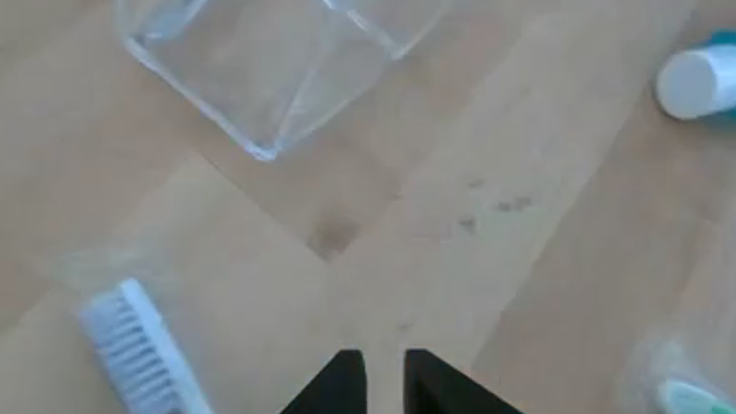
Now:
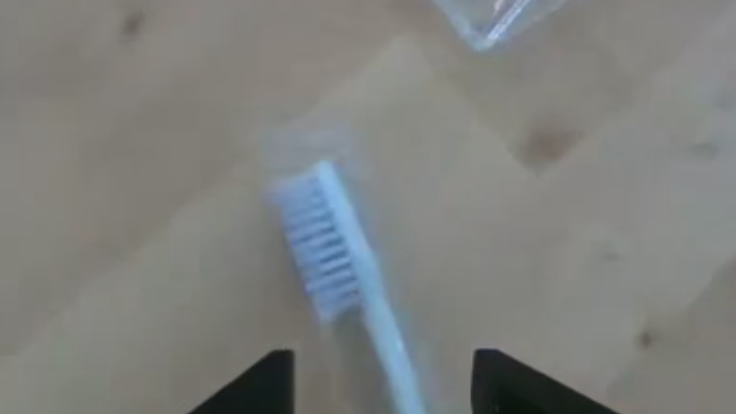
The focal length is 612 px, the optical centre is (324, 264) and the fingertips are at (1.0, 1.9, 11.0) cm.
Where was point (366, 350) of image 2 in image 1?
out of view
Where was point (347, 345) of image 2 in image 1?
out of view
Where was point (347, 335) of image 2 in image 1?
out of view
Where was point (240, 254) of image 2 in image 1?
[53, 379]
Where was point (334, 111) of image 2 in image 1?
[133, 232]
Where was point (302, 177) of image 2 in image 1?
[108, 296]
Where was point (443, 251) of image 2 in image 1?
[251, 342]
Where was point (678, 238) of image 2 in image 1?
[455, 300]
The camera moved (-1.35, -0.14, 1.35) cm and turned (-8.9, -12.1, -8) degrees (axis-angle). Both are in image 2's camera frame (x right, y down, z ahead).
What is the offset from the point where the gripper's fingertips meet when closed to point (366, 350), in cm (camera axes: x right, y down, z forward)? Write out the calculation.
Match in image 1: out of view, so can't triangulate
Depth ≈ 13.6 cm
Right of the camera = (x - centre x) × depth / focal length = (366 - 324) × 13.6 / 612 = 0.9 cm
Down from the camera = (y - centre y) × depth / focal length = (350 - 264) × 13.6 / 612 = 1.9 cm
Offset = (right, down, depth) - fingertips = (0.9, 1.9, 13.6) - (1.0, 1.9, 11.0) = (-0.1, 0.0, 2.6) cm
Between the fingers? no
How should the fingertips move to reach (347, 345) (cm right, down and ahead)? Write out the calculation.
Match in image 1: out of view, so can't triangulate
Depth ≈ 13.6 cm
Right of the camera = (x - centre x) × depth / focal length = (347 - 324) × 13.6 / 612 = 0.5 cm
Down from the camera = (y - centre y) × depth / focal length = (345 - 264) × 13.6 / 612 = 1.8 cm
Offset = (right, down, depth) - fingertips = (0.5, 1.8, 13.6) - (1.0, 1.9, 11.0) = (-0.5, -0.1, 2.6) cm
Between the fingers? no
